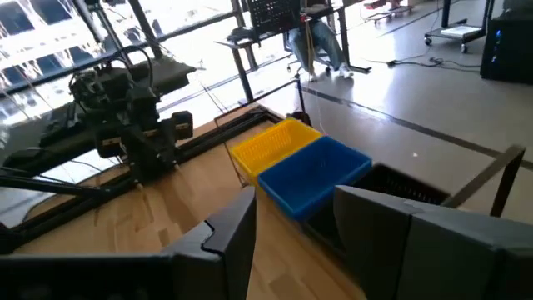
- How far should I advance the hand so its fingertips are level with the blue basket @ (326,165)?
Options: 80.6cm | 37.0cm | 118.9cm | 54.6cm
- 37.0cm
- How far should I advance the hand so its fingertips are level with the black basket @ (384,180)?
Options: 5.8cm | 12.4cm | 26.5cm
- 26.5cm
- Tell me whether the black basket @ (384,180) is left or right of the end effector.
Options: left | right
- right
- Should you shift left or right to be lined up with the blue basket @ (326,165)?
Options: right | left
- right
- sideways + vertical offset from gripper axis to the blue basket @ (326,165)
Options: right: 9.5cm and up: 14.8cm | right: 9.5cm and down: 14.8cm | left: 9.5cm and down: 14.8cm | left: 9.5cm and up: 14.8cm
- right: 9.5cm and down: 14.8cm
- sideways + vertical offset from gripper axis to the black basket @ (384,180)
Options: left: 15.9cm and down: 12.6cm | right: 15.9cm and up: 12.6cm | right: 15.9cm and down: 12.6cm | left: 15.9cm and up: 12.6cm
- right: 15.9cm and down: 12.6cm
